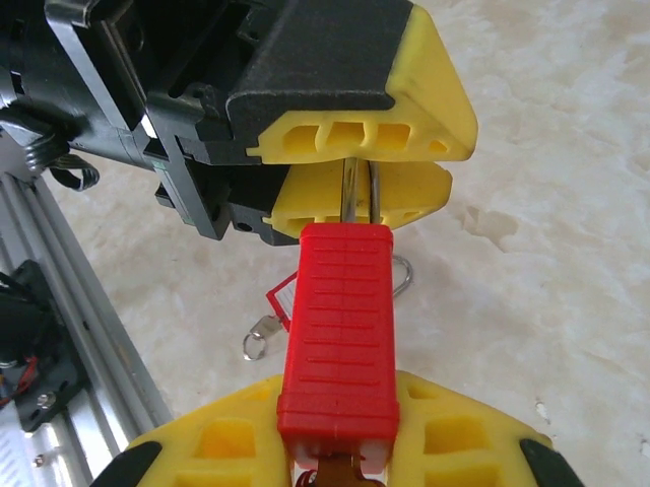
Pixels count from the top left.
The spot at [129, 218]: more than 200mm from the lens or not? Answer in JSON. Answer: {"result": true}
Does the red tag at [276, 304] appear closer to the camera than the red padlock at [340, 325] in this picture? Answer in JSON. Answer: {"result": false}
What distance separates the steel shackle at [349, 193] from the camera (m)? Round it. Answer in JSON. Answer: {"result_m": 0.11}
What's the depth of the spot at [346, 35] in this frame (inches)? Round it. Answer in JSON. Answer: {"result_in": 4}
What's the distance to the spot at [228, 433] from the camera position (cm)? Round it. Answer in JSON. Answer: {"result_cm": 7}
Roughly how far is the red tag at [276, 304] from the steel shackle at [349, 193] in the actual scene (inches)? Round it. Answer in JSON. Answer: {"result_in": 8}
